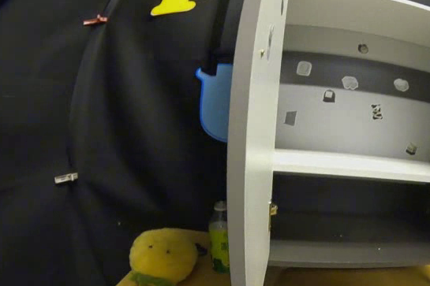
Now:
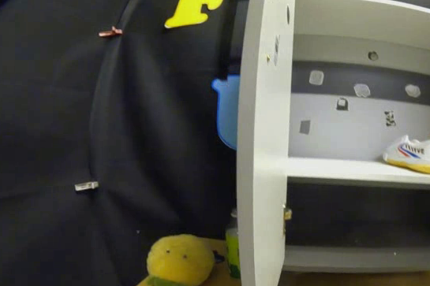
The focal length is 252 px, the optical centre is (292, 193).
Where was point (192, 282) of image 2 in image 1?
[175, 277]
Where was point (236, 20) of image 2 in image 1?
[228, 10]
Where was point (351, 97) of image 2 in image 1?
[338, 89]
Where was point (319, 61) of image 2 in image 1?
[308, 52]
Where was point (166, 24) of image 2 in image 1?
[153, 11]
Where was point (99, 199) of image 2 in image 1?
[79, 191]
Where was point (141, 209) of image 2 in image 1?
[122, 201]
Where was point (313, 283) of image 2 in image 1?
[297, 277]
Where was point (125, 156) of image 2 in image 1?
[105, 147]
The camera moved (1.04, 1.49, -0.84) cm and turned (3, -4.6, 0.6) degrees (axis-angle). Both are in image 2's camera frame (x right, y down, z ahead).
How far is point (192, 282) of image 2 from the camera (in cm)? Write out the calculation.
Same point in image 1: (175, 277)
Lens distortion: too large to triangulate
Depth: about 52.6 cm
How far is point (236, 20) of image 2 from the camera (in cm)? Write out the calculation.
Same point in image 1: (228, 10)
Lens distortion: too large to triangulate
Depth: about 68.8 cm
